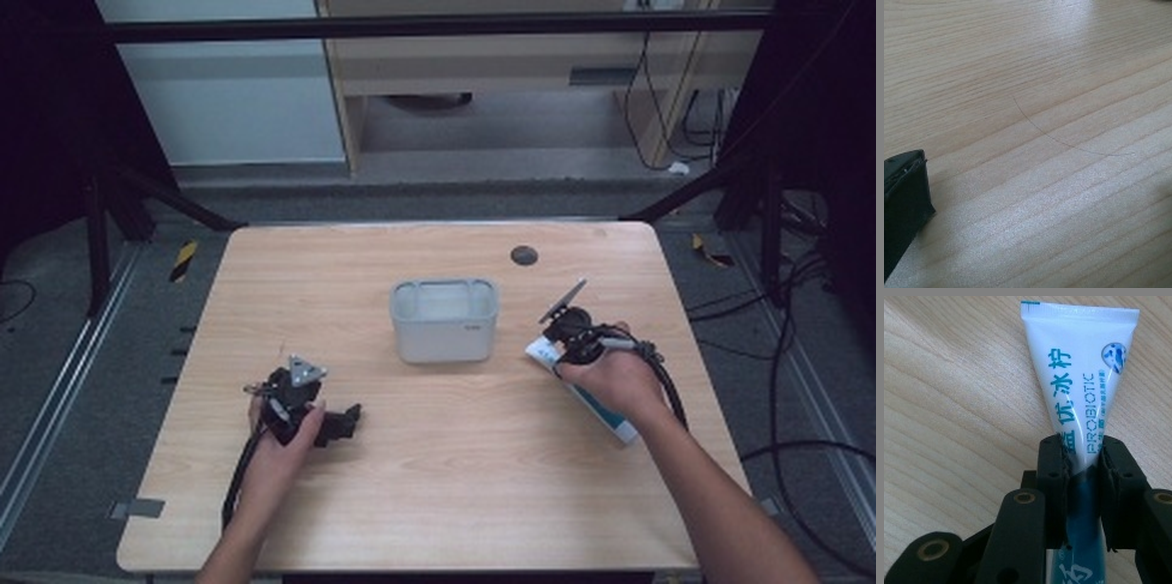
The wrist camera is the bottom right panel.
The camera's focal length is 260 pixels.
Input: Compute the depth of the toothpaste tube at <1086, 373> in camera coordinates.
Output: 86mm
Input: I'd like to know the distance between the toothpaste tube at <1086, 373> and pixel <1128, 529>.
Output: 51mm
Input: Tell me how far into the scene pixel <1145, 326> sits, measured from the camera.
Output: 118mm
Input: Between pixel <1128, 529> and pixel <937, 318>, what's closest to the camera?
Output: pixel <1128, 529>
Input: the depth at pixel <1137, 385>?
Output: 118mm
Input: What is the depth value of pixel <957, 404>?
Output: 122mm
